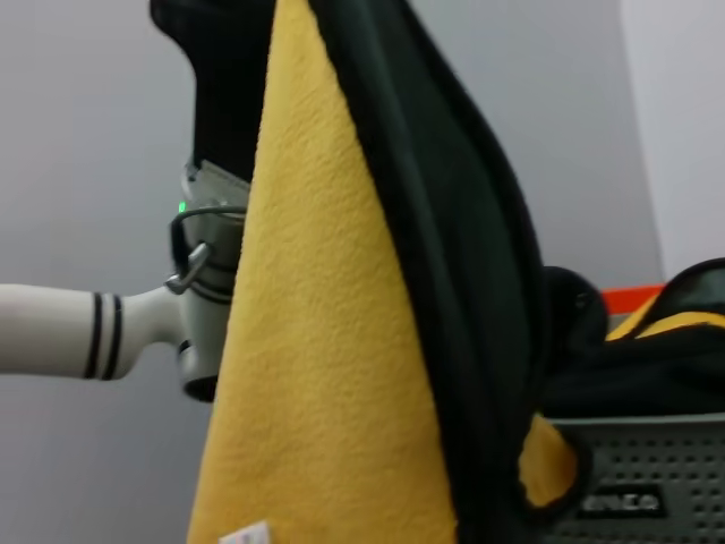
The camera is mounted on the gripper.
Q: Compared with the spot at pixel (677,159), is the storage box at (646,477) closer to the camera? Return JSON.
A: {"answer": true}
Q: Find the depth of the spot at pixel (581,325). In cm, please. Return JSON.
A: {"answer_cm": 48}
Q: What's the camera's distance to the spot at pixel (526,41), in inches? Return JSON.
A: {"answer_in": 28}
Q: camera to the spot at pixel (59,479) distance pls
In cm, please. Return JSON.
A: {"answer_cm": 70}
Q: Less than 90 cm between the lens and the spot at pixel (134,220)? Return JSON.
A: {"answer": true}
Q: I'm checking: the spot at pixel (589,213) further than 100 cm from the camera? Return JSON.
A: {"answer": false}
